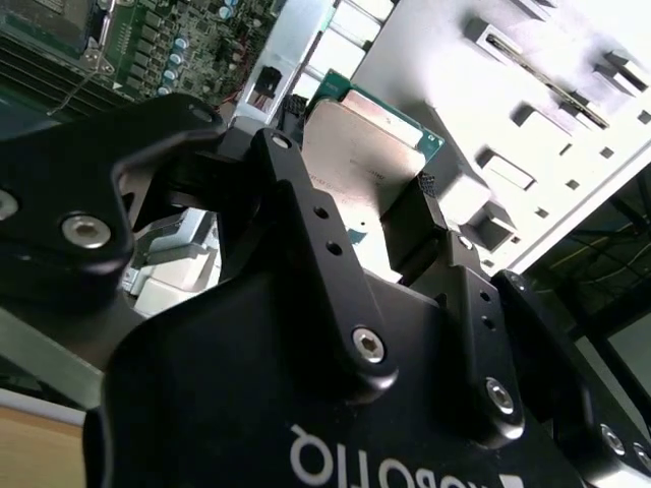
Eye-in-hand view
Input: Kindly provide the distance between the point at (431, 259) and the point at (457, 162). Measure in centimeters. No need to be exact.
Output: about 14 cm
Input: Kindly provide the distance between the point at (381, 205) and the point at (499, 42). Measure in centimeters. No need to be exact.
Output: about 23 cm
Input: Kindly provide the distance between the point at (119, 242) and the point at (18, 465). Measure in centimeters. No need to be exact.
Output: about 142 cm
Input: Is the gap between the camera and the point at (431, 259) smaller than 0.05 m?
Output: no
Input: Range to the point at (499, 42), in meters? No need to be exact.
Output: about 0.30 m
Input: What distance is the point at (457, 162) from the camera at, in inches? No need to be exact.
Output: about 10 in
